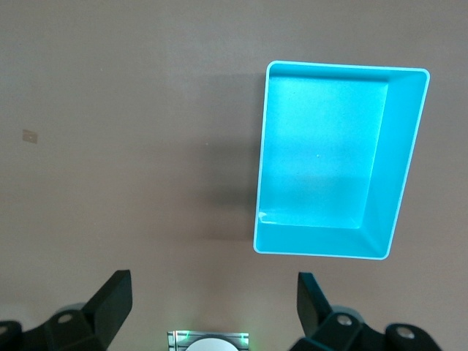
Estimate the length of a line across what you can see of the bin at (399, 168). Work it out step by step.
True span ≈ 25.2 cm
Opposite edges: (260, 155), (408, 166)
Span in pixels = sqrt((408 - 260)^2 + (166 - 155)^2) = 148 px
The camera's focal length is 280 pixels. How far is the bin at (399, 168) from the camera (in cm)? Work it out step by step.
Depth = focal length * true span / span in pixels = 280 * 25.2 / 148 = 47.7 cm
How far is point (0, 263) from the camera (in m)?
0.64
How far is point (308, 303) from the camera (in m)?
0.12
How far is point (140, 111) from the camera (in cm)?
53.7
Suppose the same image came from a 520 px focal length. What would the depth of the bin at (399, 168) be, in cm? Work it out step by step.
Depth = focal length * true span / span in pixels = 520 * 25.2 / 148 = 88.5 cm
